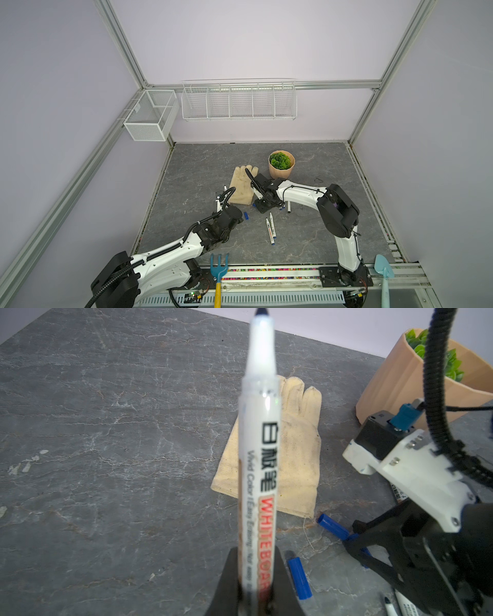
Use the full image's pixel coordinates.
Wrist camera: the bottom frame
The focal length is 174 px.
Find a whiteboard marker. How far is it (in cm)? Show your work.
Position in the image: (260, 457)
Edges: (239, 461), (278, 462)
Size in pixels = sqrt((278 - 239)^2 + (462 - 461)^2) = 39 px
Physical size: about 1.2 cm
Depth = focal length * physical size / size in pixels = 174 * 1.2 / 39 = 5.4 cm
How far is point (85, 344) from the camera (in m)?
0.301
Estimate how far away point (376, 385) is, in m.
0.273
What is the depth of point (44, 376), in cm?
25.4
